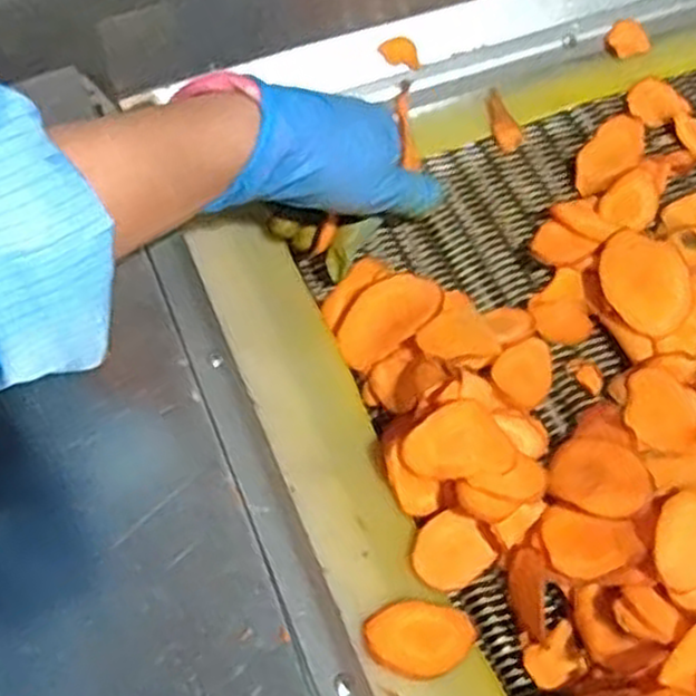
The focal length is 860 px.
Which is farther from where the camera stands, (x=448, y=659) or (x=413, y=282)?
(x=413, y=282)

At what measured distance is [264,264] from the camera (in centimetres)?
48.5

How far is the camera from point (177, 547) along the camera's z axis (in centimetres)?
36.8

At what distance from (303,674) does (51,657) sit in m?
0.102

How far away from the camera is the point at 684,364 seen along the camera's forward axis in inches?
17.15

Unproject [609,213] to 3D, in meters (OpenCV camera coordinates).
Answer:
(0.152, -0.078, 0.497)

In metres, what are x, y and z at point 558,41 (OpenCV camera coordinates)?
(0.132, -0.192, 0.547)

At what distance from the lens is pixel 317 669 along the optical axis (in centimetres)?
33.7

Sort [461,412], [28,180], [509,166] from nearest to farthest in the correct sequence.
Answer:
[28,180]
[461,412]
[509,166]

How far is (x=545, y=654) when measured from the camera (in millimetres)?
384

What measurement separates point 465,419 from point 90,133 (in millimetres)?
203

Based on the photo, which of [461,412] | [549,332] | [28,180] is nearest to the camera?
[28,180]

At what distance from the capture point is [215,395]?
40.4cm

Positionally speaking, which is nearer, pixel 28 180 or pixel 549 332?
pixel 28 180

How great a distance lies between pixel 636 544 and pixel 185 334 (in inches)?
9.11

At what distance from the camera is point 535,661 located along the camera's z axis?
1.262ft

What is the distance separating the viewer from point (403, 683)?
1.128 ft

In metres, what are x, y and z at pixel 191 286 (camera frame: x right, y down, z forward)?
(-0.078, -0.031, 0.444)

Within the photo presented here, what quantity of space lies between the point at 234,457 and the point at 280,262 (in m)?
0.142

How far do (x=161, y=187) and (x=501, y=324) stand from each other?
19.2cm

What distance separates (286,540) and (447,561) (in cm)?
7.9

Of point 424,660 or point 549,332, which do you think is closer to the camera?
point 424,660

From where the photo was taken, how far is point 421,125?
53.1 cm
